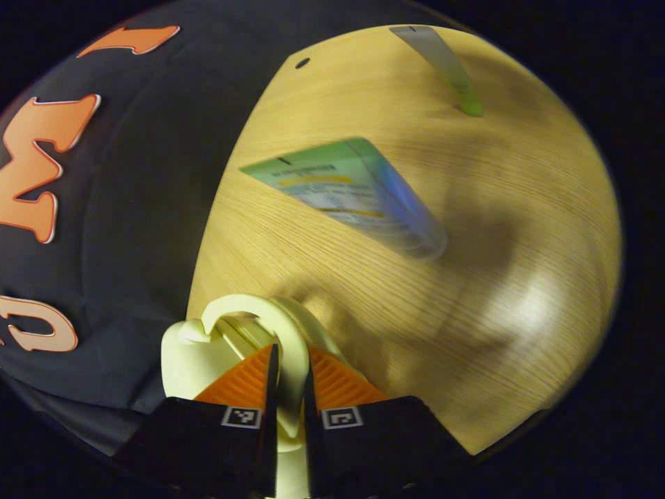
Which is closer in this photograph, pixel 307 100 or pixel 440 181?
pixel 440 181

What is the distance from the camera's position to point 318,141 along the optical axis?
29.0cm

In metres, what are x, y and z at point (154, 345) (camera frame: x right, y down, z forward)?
(-0.589, 0.382, 0.505)

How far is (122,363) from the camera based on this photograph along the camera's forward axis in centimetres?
40.3

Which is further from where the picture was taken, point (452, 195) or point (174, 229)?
point (174, 229)

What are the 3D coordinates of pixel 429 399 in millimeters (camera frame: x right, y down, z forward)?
(99, 150, 143)

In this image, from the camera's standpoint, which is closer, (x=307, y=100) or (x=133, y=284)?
(x=307, y=100)

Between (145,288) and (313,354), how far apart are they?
0.610 meters

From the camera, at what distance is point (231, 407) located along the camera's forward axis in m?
0.059

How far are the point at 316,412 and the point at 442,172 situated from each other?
0.213 m

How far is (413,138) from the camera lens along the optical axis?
0.627 feet

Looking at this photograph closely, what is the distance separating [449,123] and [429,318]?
0.205m

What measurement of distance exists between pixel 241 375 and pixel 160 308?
646 millimetres

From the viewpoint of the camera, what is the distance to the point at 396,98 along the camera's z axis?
0.201m

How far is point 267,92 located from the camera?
447 millimetres

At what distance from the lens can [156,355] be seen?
51.8 centimetres

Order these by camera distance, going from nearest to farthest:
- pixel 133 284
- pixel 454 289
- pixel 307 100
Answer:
pixel 454 289 < pixel 307 100 < pixel 133 284

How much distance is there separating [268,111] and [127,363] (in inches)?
40.05

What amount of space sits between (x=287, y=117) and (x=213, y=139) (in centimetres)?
25.6

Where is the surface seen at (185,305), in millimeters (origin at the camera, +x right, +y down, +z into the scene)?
(-464, 207, 576)

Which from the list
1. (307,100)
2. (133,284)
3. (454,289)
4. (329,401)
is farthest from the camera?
(133,284)

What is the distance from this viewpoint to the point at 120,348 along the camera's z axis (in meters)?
0.398

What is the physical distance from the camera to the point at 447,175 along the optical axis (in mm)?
170
